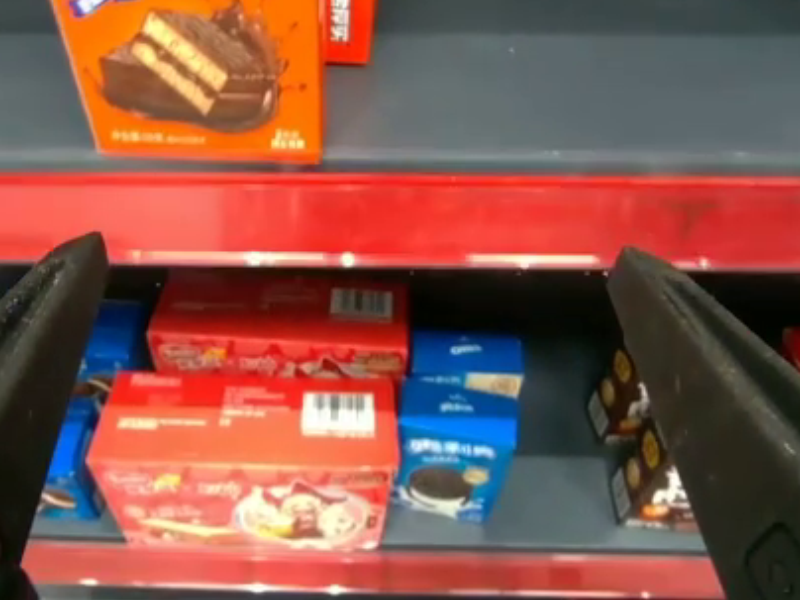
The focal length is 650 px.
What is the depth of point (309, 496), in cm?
51.7
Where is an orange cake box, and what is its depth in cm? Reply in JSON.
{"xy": [191, 12], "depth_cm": 24.6}
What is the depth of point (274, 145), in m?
0.285
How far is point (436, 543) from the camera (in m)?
0.598
